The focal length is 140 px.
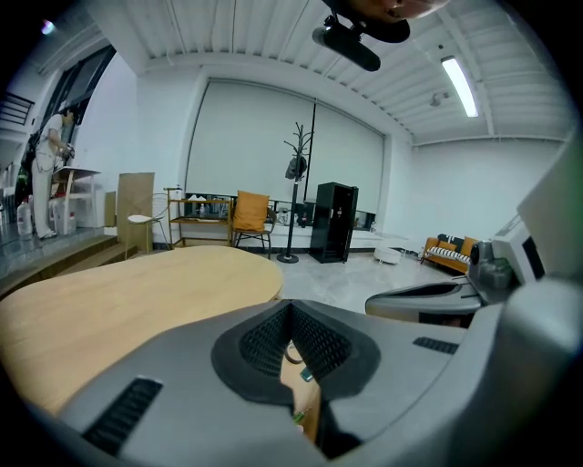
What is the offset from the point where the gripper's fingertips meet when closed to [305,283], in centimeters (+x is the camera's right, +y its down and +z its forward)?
(13.6, 41.1, 114.3)

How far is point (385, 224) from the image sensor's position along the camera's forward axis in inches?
101.81

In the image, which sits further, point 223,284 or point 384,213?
point 384,213

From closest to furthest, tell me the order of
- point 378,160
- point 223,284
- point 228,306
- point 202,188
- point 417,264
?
1. point 228,306
2. point 223,284
3. point 202,188
4. point 417,264
5. point 378,160

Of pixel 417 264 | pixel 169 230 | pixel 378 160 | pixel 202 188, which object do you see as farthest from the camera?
pixel 378 160

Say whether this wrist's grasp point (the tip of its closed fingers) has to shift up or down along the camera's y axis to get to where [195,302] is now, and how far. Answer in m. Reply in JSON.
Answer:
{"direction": "down", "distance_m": 0.102}

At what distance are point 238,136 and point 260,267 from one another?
6.381 ft

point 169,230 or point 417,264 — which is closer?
point 169,230

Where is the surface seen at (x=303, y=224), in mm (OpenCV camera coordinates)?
(204, -138, 2079)

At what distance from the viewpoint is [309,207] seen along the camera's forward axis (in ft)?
7.122

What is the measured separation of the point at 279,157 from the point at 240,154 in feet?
1.770

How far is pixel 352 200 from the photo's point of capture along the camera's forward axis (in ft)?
5.637

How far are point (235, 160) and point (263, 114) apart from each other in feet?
2.700

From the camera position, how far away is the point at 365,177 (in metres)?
2.399

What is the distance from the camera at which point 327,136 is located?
1.995 meters

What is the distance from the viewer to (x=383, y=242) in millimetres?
2645

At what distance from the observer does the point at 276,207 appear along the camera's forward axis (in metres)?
2.129

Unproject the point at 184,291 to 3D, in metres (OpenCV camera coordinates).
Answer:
(-0.267, 0.145, 0.284)

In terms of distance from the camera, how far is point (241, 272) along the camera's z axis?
43.8cm

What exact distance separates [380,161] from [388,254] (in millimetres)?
1967

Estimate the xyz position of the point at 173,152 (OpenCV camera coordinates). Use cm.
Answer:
(-142.6, -99.3, 124.1)

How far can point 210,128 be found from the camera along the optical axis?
1.463 meters

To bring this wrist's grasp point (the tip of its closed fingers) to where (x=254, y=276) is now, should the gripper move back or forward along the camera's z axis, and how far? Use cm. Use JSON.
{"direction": "forward", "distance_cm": 30.9}

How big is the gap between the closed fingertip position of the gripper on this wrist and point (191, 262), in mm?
501

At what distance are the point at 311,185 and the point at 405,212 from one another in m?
2.551

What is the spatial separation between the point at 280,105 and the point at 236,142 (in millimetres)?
923

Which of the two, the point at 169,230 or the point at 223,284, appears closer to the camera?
the point at 223,284
